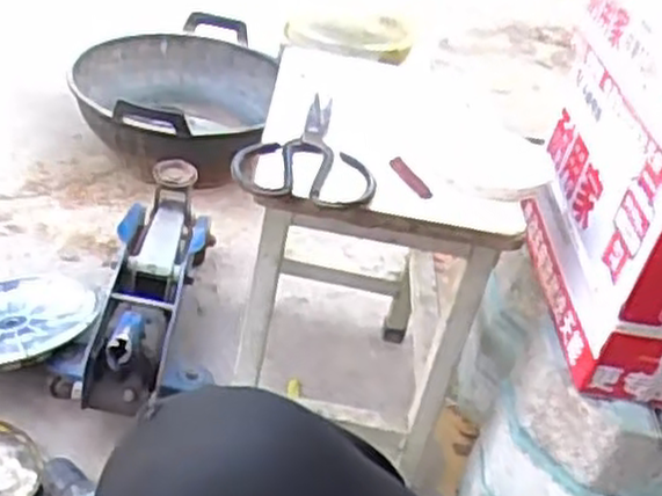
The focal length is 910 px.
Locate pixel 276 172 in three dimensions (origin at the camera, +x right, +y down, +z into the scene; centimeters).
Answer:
(-5.0, -6.9, 82.7)

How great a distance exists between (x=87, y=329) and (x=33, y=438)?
13.1 cm

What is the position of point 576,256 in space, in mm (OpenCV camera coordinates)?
(234, 8, 905)

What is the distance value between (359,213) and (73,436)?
419 mm

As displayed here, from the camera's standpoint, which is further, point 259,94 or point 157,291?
point 259,94

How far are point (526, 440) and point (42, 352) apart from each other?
50.4 cm

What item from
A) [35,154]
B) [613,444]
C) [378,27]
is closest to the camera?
[613,444]

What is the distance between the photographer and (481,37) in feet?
7.159

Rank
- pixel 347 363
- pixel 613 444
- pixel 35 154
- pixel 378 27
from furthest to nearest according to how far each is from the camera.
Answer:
pixel 378 27 → pixel 35 154 → pixel 347 363 → pixel 613 444

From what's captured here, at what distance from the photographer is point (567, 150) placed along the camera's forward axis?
98.1 centimetres

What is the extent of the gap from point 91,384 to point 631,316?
20.28 inches

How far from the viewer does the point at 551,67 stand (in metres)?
2.205

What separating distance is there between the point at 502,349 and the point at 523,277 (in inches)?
3.47

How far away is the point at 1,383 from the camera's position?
0.974 metres

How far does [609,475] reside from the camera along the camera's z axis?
0.839 meters

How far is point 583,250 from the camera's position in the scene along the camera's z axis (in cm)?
88.9

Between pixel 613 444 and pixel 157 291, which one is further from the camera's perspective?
pixel 157 291

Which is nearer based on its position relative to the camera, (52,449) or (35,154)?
(52,449)

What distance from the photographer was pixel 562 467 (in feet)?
2.826

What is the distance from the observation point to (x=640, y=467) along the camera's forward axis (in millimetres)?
837

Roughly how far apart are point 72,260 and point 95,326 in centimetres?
23.4

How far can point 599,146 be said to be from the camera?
89.7 centimetres

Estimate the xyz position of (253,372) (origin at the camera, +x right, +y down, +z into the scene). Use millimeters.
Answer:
(-77, 123, 893)
